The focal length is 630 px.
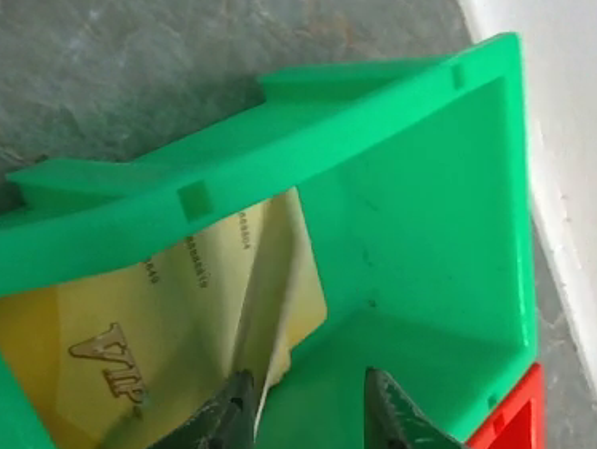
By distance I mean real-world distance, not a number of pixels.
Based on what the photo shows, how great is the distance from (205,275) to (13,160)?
6.4 cm

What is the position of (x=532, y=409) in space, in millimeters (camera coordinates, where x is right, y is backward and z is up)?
(91, -234, -72)

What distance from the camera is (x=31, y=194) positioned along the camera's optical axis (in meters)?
0.161

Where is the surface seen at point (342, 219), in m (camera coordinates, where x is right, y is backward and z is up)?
(0.017, -0.249, 0.002)

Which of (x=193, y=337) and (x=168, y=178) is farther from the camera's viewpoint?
(x=193, y=337)

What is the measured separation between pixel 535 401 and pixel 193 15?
0.609 ft

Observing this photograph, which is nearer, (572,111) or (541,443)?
(541,443)

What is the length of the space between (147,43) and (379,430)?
0.141m

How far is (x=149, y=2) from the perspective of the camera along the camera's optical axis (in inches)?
7.59

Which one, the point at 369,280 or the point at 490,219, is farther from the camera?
the point at 369,280

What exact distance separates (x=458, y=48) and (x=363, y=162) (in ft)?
0.389

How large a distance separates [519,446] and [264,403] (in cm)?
10.8

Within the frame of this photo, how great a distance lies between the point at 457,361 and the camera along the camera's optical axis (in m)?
0.225

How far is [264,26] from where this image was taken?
0.225 metres

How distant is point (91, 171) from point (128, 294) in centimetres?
4.8

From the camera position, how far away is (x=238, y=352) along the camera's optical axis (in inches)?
8.42

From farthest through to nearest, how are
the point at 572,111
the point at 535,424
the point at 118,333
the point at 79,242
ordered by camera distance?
the point at 572,111, the point at 535,424, the point at 118,333, the point at 79,242

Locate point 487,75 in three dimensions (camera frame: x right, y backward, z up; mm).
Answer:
(53, -179, 41)

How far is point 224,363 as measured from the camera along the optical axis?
0.688ft

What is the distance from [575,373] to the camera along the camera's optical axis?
0.495 m

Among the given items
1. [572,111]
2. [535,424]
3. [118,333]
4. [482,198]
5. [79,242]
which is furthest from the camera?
[572,111]

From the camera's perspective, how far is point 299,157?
13.5 cm

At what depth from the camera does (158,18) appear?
0.195 m
